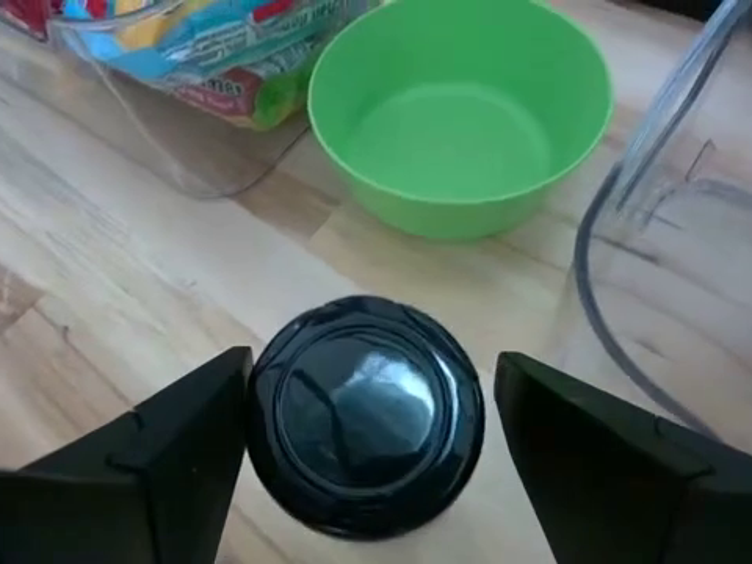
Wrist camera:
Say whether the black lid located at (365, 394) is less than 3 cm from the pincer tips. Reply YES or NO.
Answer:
YES
